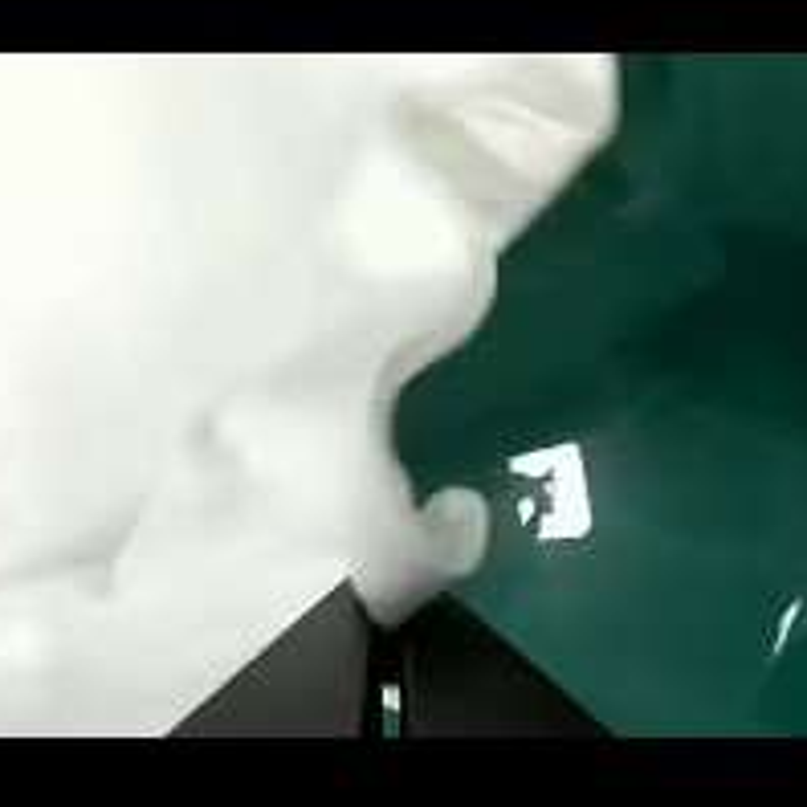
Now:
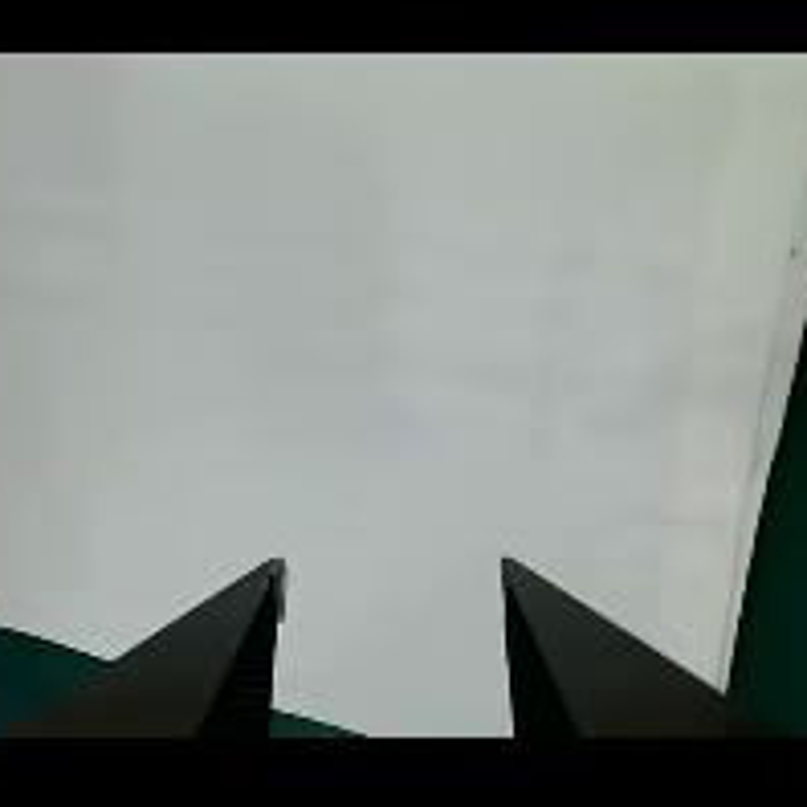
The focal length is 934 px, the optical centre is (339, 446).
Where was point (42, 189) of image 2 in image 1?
out of view
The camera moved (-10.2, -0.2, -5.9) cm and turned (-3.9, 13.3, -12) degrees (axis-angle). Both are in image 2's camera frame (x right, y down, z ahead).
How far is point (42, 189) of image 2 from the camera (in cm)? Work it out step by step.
In image 1: out of view, so can't triangulate
Depth by eye ≈ 33.0 cm
